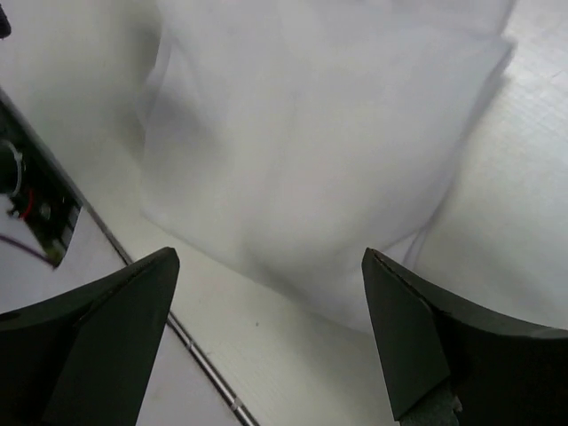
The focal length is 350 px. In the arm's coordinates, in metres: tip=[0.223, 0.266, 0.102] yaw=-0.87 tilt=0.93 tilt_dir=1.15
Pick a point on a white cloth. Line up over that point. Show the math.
White cloth: pixel (308, 122)
Where the gripper would land: (342, 235)
Gap right in the picture ≈ -0.024 m
Gap up in the picture ≈ 0.074 m
Picture right, in the arm's axes = (cos(yaw), sin(yaw)) = (cos(-0.87), sin(-0.87)) = (0.645, -0.764)
Picture up, in the arm's axes = (-sin(yaw), cos(yaw)) = (0.764, 0.645)
Move = gap right × picture right + gap up × picture up = -0.024 × (0.645, -0.764) + 0.074 × (0.764, 0.645) = (0.041, 0.066) m
New position = tip + move = (0.223, 0.266) + (0.041, 0.066) = (0.264, 0.332) m
Length of the move = √(0.041² + 0.066²) = 0.078 m
Lined up to begin with (within 0.02 m)? 0.078 ≥ 0.02, so no
